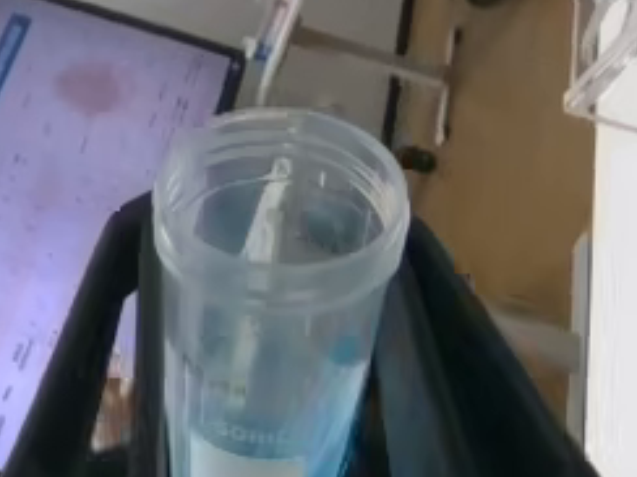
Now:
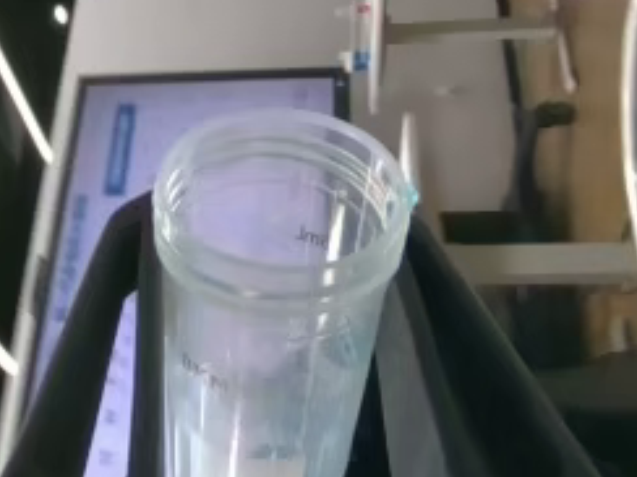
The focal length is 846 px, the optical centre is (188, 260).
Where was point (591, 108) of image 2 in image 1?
[451, 164]
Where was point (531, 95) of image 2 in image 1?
[402, 134]
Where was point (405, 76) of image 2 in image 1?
[296, 78]
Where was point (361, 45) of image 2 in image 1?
[267, 37]
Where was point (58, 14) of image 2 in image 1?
out of view
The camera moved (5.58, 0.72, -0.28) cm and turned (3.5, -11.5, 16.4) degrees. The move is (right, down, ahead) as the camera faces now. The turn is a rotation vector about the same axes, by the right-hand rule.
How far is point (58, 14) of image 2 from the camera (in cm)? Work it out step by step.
Match in image 1: out of view, so can't triangulate
Depth by eye ≈ 539.7 cm
